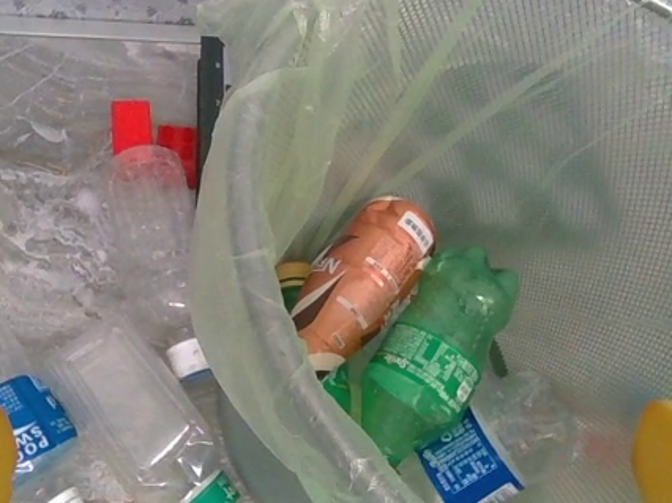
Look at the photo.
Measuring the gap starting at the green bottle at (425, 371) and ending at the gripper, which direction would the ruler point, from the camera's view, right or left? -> Left.
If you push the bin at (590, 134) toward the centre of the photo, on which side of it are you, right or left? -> Right.
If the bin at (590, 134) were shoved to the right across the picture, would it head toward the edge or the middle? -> The edge.
